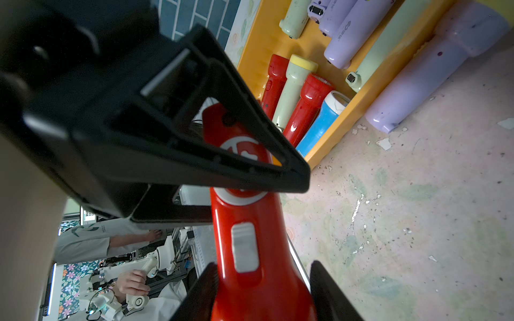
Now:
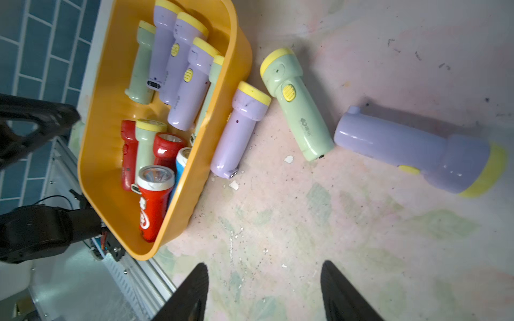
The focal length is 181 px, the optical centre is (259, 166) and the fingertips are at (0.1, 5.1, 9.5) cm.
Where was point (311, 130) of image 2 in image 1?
out of view
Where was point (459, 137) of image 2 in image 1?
out of view
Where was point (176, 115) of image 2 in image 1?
[337, 47]
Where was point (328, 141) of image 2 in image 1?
out of view
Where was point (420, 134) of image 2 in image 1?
out of view
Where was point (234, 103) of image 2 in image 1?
[447, 25]
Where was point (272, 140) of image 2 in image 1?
[482, 91]
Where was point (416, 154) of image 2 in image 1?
out of view
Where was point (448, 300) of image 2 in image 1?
out of view
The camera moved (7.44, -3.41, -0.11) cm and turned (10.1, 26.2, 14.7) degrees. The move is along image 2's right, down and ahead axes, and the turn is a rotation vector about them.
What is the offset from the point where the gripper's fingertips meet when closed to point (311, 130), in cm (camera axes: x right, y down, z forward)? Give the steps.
Match in image 1: out of view, so can't triangulate
Depth ≈ 19.4 cm
Right of the camera ≈ 5.6 cm
Down from the camera ≈ -3.6 cm
Offset = (right, down, depth) - fingertips = (5.6, -3.6, 19.4) - (0.1, 5.1, 9.5) = (5.5, -8.7, 9.9) cm
Would the fingertips close on that exact spot? no
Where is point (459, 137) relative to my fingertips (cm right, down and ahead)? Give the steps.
Match in image 1: out of view, so can't triangulate
Depth ≈ 15.3 cm
Right of the camera ≈ 17.0 cm
Down from the camera ≈ -2.3 cm
Offset = (right, down, depth) - fingertips = (17.0, -2.3, 15.3) - (0.1, 5.1, 9.5) = (16.9, -7.4, 5.8) cm
Would the fingertips close on that exact spot? no
